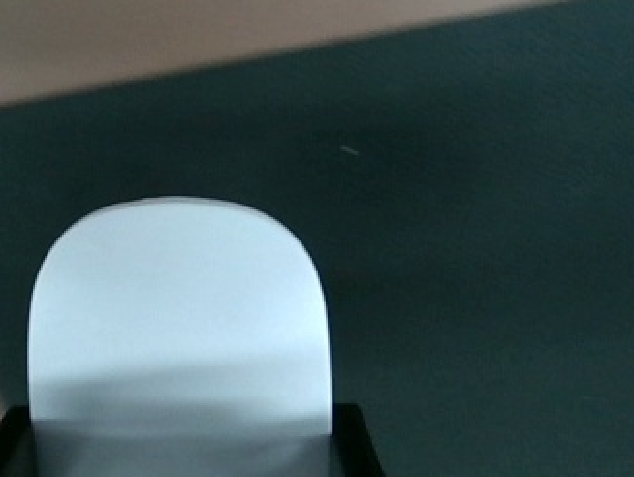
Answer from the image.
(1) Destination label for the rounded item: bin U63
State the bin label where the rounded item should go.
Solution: U63
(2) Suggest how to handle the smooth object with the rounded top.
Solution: Hold it gently by its sides.
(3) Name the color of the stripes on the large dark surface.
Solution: It has no stripes; it's plain.
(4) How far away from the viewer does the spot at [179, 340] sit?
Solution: around 5.6 in
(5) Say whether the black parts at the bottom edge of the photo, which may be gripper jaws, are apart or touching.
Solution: Apart
